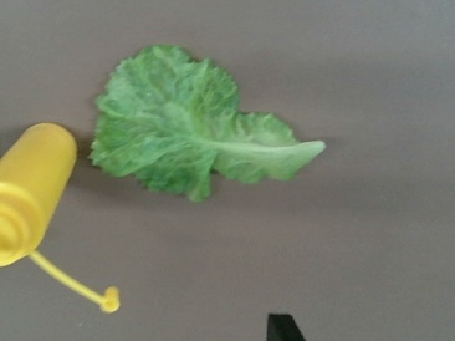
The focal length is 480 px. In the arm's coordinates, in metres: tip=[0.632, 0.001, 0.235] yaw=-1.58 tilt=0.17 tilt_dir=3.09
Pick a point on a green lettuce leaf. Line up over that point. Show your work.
Green lettuce leaf: at (172, 127)
Spot straight below the gripper: (147, 146)
Offset right in the picture ≈ 0.019 m
Offset up in the picture ≈ 0.014 m
Picture right, in the arm's axes = (cos(yaw), sin(yaw)) = (cos(-1.58), sin(-1.58)) = (-0.009, -1.000)
Picture up, in the arm's axes = (-sin(yaw), cos(yaw)) = (1.000, -0.009)
Move = offset right × picture right + offset up × picture up = 0.019 × (-0.009, -1.000) + 0.014 × (1.000, -0.009) = (0.014, -0.019) m
New position = tip + move = (0.632, 0.001) + (0.014, -0.019) = (0.646, -0.018) m
Length of the move = √(0.014² + (-0.019)²) = 0.024 m
Already lined up (within 0.02 m)? 0.024 ≥ 0.02, so no
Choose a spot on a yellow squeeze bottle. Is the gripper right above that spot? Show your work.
Yellow squeeze bottle: at (8, 209)
Spot straight below the gripper: (147, 146)
Offset right in the picture ≈ -0.070 m
Offset up in the picture ≈ 0.002 m
Picture right, in the arm's axes = (cos(yaw), sin(yaw)) = (cos(-1.58), sin(-1.58)) = (-0.009, -1.000)
Picture up, in the arm's axes = (-sin(yaw), cos(yaw)) = (1.000, -0.009)
Move = offset right × picture right + offset up × picture up = -0.070 × (-0.009, -1.000) + 0.002 × (1.000, -0.009) = (0.003, 0.070) m
New position = tip + move = (0.632, 0.001) + (0.003, 0.070) = (0.635, 0.071) m
Length of the move = √(0.003² + 0.070²) = 0.070 m
Lined up (within 0.02 m)? 0.070 ≥ 0.02, so no
